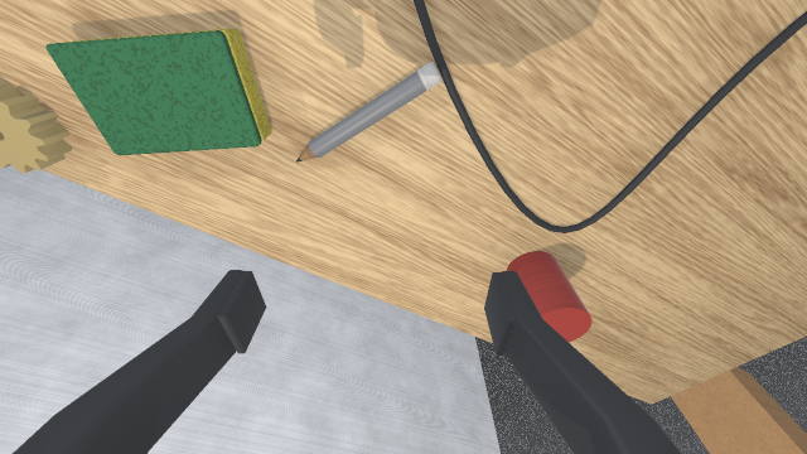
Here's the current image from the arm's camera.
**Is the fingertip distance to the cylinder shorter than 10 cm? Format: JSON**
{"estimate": false}

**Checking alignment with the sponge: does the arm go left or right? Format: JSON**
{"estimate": "left"}

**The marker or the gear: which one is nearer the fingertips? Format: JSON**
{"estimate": "marker"}

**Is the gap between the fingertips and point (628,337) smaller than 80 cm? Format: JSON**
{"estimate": true}

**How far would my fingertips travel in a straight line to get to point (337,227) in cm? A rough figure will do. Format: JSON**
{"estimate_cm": 18}

